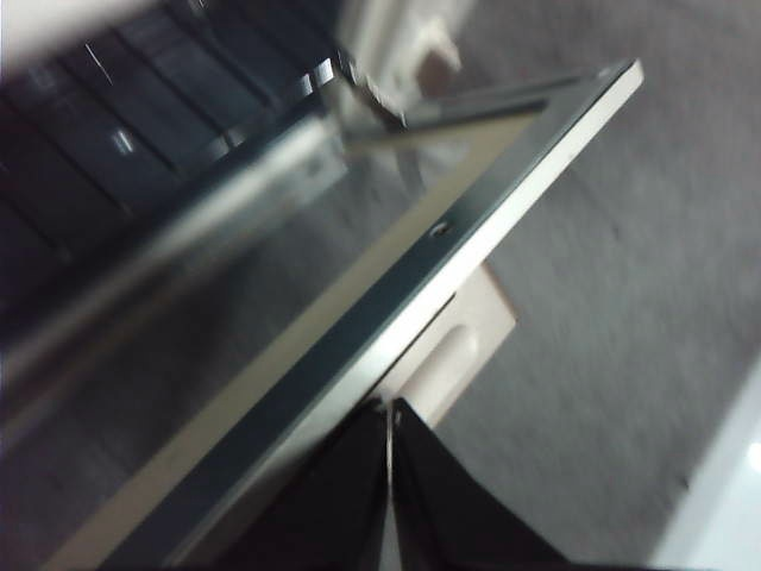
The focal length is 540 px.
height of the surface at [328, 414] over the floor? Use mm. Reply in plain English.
The surface at [328, 414] is 186 millimeters above the floor.
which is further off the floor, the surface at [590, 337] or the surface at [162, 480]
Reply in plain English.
Of the surface at [590, 337] and the surface at [162, 480], the surface at [162, 480] is higher.
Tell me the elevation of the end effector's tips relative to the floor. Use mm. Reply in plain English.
The tool tip's height over the floor is 157 millimeters.
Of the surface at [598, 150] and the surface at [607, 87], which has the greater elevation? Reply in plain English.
The one that's higher is the surface at [607, 87].
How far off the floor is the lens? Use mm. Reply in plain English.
The camera is 287 millimeters above the floor.
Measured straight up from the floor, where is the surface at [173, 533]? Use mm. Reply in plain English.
Relative to the floor, the height of the surface at [173, 533] is 184 millimeters.
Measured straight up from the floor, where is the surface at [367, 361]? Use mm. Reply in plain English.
Measured up from the floor, the surface at [367, 361] is at 188 millimeters.
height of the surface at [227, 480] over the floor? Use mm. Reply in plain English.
Measured up from the floor, the surface at [227, 480] is at 185 millimeters.
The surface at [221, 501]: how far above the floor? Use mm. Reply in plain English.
Relative to the floor, the height of the surface at [221, 501] is 187 millimeters.
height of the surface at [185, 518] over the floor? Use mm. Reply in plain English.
Relative to the floor, the height of the surface at [185, 518] is 184 millimeters.
